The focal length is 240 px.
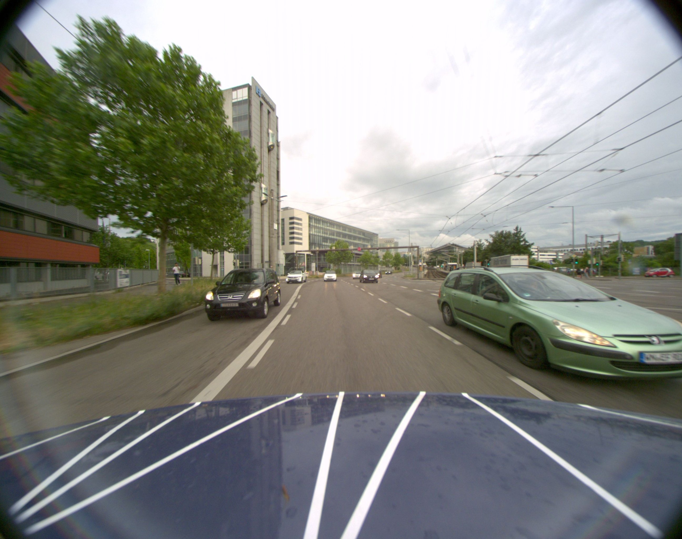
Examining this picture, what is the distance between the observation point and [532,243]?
59.1 m

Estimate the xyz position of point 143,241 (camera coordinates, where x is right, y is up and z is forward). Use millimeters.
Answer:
(-6791, 1053, 8170)

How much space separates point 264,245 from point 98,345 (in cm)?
5176

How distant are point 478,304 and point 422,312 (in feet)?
14.5

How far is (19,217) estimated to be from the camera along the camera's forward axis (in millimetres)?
18888

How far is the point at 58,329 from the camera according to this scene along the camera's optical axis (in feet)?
17.4

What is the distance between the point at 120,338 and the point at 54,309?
3.66 meters

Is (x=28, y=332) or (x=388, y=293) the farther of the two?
(x=388, y=293)

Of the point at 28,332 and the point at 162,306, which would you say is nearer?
the point at 28,332

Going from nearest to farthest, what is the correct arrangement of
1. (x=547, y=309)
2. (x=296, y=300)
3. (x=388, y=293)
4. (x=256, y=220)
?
1. (x=547, y=309)
2. (x=296, y=300)
3. (x=388, y=293)
4. (x=256, y=220)

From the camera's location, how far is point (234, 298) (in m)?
6.98

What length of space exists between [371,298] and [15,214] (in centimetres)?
2840

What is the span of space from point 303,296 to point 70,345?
9783mm

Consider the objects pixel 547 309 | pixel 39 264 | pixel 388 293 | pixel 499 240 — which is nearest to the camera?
pixel 547 309

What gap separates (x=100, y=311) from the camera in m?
7.25

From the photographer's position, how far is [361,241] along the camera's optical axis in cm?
4156

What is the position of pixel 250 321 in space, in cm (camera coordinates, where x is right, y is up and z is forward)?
(-308, -165, 799)

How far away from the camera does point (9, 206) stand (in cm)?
1763

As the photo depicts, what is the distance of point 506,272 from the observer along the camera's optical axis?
3904cm

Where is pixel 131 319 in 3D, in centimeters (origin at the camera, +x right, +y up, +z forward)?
(-612, -136, 694)

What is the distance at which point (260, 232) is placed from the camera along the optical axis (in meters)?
53.2

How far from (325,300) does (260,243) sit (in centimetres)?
4489
